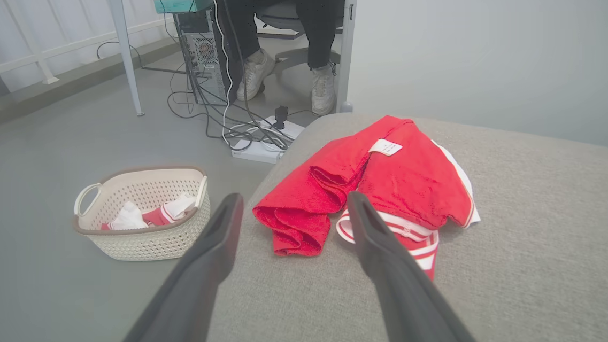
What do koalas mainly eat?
Koalas mainly eat eucalyptus leaves.
Find the distance between the computer tower at (200, 57) and the camera. In centimeters, please. Digits only.
121.8
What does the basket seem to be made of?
Woven-look plastic
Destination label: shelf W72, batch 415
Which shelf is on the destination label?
The destination label says shelf W72.
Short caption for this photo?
Red clothing between gripper fingers
Depth check: is the white power strip at (262, 142) in front of the spot at pixel (413, 133) from the camera's point of view? Write 1 for yes and 0 for no.
0
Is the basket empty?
No, there are some red and white cloth items in it.
